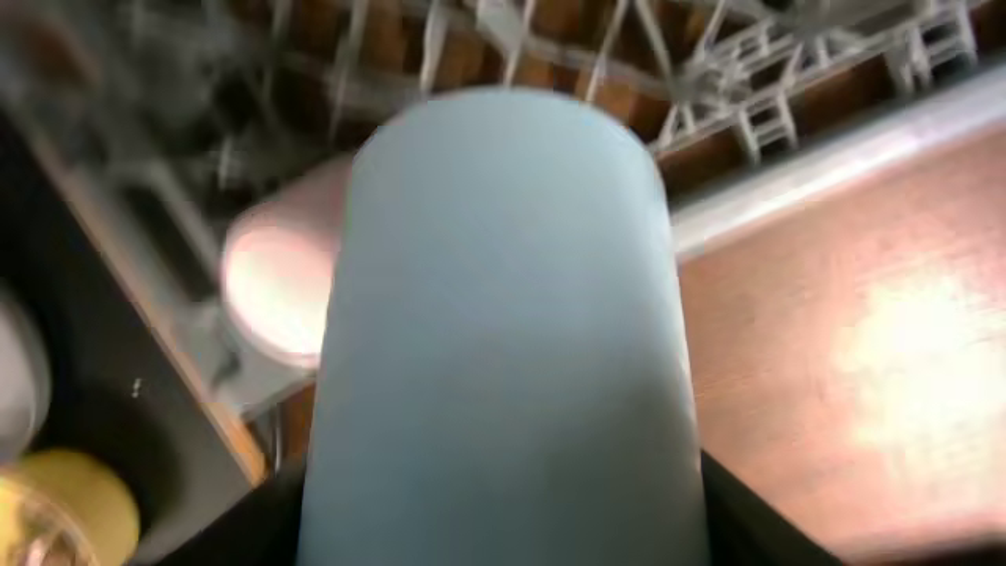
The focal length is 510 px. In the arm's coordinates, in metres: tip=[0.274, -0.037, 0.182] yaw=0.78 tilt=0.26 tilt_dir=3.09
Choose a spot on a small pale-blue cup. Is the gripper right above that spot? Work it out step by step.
Small pale-blue cup: pixel (503, 315)
Going straight down, the gripper lands at: (562, 265)
Error right in the image ≈ 0.005 m (as if seen from straight overhead; perspective puts the point's pixel left of the landing spot)
Error up in the image ≈ 0.036 m (as if seen from straight overhead; perspective puts the point's pixel below the landing spot)
Image right, in the arm's axes = (cos(yaw), sin(yaw)) = (cos(0.78), sin(0.78)) = (0.711, 0.703)
Image up, in the arm's axes = (-sin(yaw), cos(yaw)) = (-0.703, 0.711)
Move = error right × image right + error up × image up = 0.005 × (0.711, 0.703) + 0.036 × (-0.703, 0.711) = (-0.022, 0.029) m
New position = tip + move = (0.274, -0.037) + (-0.022, 0.029) = (0.252, -0.008) m
Distance to move = √((-0.022)² + 0.029²) = 0.036 m
Lined up (within 0.02 m)? 0.036 ≥ 0.02, so no
